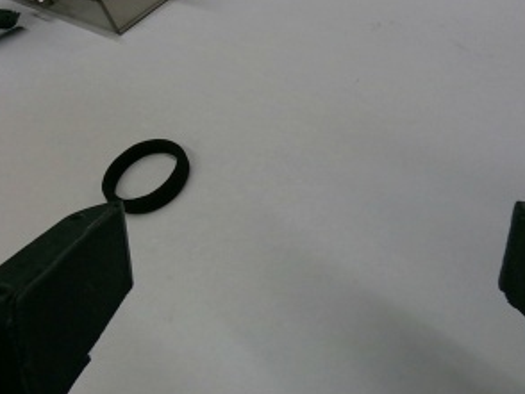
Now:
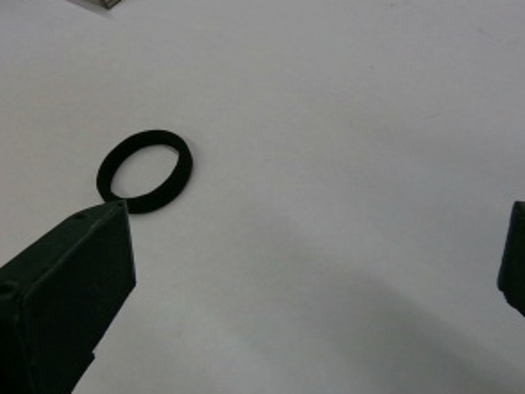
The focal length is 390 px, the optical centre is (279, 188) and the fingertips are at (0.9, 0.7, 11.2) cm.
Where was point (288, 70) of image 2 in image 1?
[281, 85]
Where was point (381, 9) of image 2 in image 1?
[369, 29]
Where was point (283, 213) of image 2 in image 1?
[271, 212]
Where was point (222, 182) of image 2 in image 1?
[216, 185]
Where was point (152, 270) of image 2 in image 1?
[148, 264]
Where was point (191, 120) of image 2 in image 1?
[190, 130]
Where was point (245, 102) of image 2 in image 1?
[240, 114]
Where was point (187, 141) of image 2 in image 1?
[185, 149]
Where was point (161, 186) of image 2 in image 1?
[159, 188]
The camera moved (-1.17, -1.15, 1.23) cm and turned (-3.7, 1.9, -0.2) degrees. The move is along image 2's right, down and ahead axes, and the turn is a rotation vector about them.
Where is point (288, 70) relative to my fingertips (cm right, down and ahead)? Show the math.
Same point in image 1: (281, 85)
Lens distortion: small
With the camera's turn undone = (281, 85) rotated by (3.7, -1.9, 0.2) degrees = (268, 57)
Disparity in x = 268 - 288 = -20 px
Pixels from centre = 268 - 279 = -11 px
Depth = (focal length * move right - pixels from centre * move ahead) / disparity = (390 * (-1.17) - (-11) * 1.23) / (-20) = (-456.3 - (-13.53)) / (-20) = -442.77 / (-20) = 22.1 cm
Right of the camera = (x - centre x) * depth / focal length = (288 - 279) * 22.1 / 390 = 0.5 cm
Down from the camera = (y - centre y) * depth / focal length = (70 - 188) * 22.1 / 390 = -6.7 cm
From the fingertips = (right, down, depth) - fingertips = (0.5, -6.7, 22.1) - (0.9, 0.7, 11.2) = (-0.4, -7.4, 10.9) cm
Would closing now pinch that exact spot? no
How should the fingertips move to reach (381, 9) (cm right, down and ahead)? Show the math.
Same point in image 1: (369, 29)
Lens distortion: small
With the camera's turn undone = (369, 29) rotated by (3.7, -1.9, 0.2) degrees = (358, 0)
Disparity in x = 358 - 381 = -23 px
Pixels from centre = 358 - 279 = 79 px
Depth = (focal length * move right - pixels from centre * move ahead) / disparity = (390 * (-1.17) - 79 * 1.23) / (-23) = (-456.3 - 97.17) / (-23) = -553.47 / (-23) = 24.1 cm
Right of the camera = (x - centre x) * depth / focal length = (381 - 279) * 24.1 / 390 = 6.3 cm
Down from the camera = (y - centre y) * depth / focal length = (9 - 188) * 24.1 / 390 = -11.1 cm
From the fingertips = (right, down, depth) - fingertips = (6.3, -11.1, 24.1) - (0.9, 0.7, 11.2) = (5.4, -11.8, 12.9) cm
Would closing now pinch that exact spot? no
